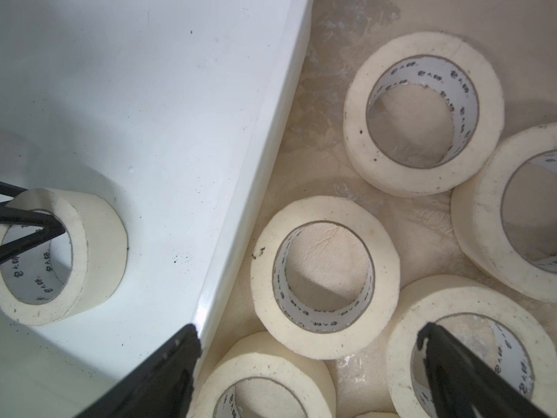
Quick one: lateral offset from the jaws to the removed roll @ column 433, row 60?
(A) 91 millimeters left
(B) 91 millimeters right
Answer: B
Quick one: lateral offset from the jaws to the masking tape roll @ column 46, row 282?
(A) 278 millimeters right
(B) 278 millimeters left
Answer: B
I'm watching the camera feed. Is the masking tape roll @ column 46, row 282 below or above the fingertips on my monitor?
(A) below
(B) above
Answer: B
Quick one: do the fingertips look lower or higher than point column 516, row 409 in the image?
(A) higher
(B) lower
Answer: A
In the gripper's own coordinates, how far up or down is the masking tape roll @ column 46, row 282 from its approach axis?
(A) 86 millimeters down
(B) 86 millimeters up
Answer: A
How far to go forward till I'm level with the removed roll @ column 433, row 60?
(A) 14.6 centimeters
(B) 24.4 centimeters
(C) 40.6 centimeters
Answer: A
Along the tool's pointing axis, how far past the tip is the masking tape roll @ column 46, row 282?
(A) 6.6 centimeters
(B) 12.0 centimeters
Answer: B
